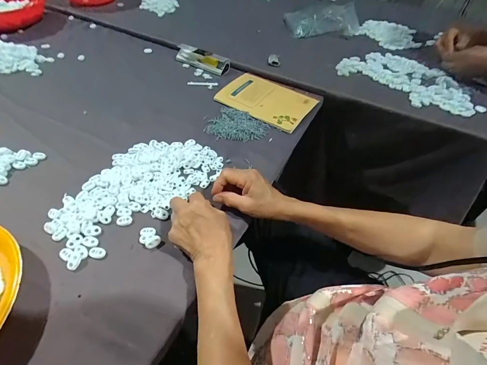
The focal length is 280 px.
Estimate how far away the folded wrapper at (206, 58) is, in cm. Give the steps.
Opposite edges: (178, 50), (229, 68)
Real size: about 14.4 cm
Size in pixels = sqrt((229 - 178)^2 + (68 - 50)^2) = 54 px
Depth = focal length * real size / size in pixels = 280 * 14.4 / 54 = 74.7 cm
